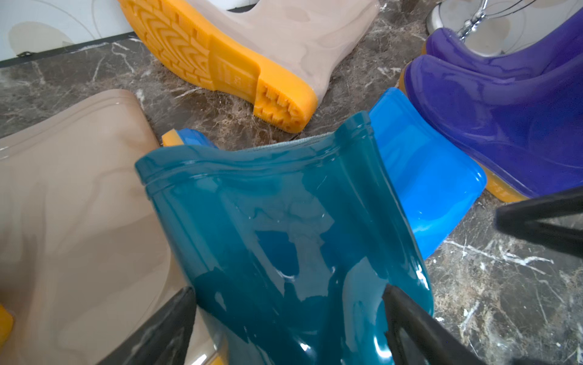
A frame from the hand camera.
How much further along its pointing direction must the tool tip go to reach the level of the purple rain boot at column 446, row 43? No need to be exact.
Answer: 314 millimeters
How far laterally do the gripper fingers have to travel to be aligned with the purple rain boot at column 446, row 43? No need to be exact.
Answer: right: 247 millimeters
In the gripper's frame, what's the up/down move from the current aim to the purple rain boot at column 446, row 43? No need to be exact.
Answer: up: 125 millimeters
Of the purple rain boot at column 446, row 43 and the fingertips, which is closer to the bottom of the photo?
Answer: the fingertips
